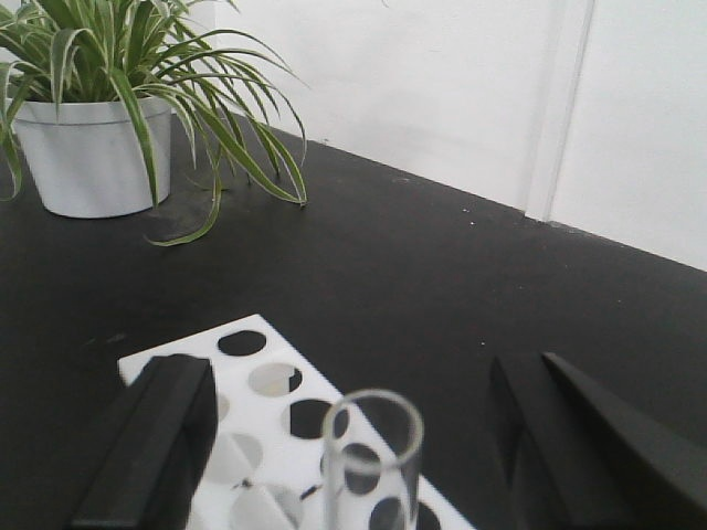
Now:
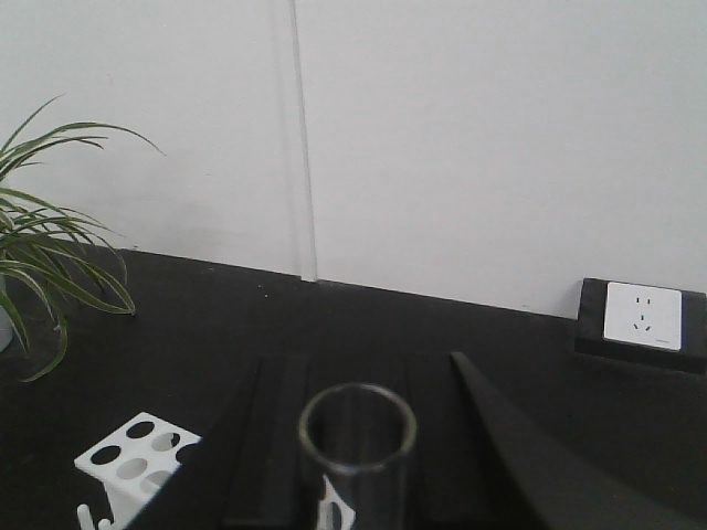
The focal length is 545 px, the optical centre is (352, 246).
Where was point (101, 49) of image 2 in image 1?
out of view
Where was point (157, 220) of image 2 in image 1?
[357, 109]
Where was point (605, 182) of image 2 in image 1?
out of view
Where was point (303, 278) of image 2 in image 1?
[527, 214]
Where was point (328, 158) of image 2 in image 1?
[625, 32]
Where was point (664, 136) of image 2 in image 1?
out of view
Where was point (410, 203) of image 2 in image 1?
out of view
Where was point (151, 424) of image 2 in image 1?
[263, 339]
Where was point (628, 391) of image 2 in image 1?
out of view
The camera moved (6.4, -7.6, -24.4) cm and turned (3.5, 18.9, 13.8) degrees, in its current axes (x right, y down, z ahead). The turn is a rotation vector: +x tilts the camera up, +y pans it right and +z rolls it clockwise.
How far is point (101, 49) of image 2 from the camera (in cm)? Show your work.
Same point in image 1: out of view, so can't triangulate
Depth by eye ~ 95.7 cm
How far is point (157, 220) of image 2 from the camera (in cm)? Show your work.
Same point in image 1: (357, 109)
Lens distortion: small
Corrected for the turn = (357, 109) rotated by (-3.5, -18.9, -13.8) degrees = (142, 162)
Shift in y = 162 - 220 = -58 px
Pixels from centre = 162 - 246 = -84 px
Depth = (focal length * move down - pixels from centre * move ahead) / shift = (545 * (-7.6) - (-84) * (-24.4)) / (-58) = (-4142 - 2049.6) / (-58) = -6191.6 / (-58) = 106.8 cm
